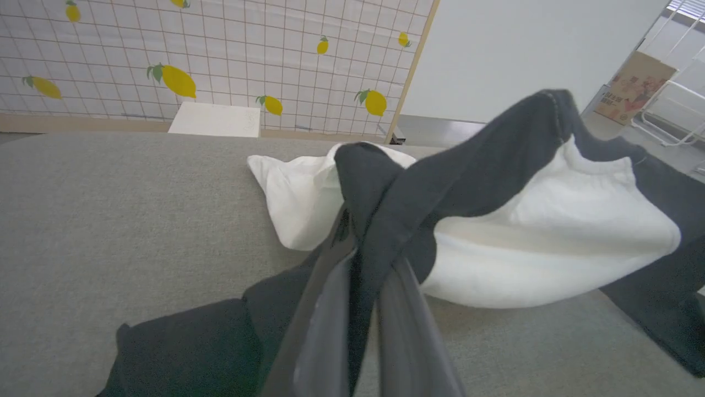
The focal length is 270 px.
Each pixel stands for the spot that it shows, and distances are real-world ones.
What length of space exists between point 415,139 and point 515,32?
20.68 inches

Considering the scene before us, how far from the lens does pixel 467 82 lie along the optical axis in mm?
1086

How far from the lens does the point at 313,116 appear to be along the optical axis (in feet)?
2.859

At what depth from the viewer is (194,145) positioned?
335mm

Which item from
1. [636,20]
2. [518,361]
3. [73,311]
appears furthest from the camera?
[636,20]

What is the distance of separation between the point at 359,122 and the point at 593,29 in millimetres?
1022

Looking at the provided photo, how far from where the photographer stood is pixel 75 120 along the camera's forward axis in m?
0.724

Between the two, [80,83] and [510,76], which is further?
[510,76]

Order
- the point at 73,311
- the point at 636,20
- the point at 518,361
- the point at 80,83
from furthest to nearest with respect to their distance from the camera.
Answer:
the point at 636,20 → the point at 80,83 → the point at 518,361 → the point at 73,311

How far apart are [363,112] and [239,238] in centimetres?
72.5

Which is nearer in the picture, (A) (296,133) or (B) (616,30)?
(A) (296,133)

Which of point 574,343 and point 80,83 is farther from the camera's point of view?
point 80,83

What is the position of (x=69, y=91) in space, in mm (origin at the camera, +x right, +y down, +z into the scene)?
(-734, -254, 668)

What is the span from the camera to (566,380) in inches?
8.90

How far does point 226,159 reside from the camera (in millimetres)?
326

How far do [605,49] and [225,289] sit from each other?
1623 millimetres

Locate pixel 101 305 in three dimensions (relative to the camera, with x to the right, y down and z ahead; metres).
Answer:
(-0.183, 0.085, 0.190)

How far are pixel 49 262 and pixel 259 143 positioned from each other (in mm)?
234

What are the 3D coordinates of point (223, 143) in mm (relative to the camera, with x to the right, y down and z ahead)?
(-165, -59, 350)

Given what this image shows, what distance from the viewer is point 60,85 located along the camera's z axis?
0.654 metres

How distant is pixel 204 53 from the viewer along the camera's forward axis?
0.683m

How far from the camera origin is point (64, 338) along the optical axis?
171 mm

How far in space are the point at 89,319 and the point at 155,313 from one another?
0.043 metres
